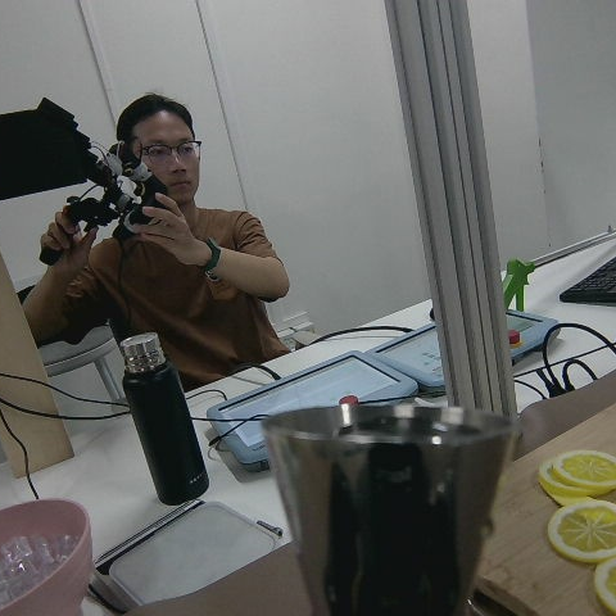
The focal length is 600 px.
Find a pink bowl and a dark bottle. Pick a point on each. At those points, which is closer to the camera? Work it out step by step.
Pink bowl: at (60, 593), depth ≈ 54.7 cm
Dark bottle: at (152, 381), depth ≈ 74.3 cm
Compare the depths: 54.7 < 74.3
Answer: pink bowl
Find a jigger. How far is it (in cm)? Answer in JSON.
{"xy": [388, 487], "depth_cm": 19.0}
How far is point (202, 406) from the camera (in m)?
1.077
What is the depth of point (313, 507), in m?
0.201
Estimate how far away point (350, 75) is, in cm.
258.4
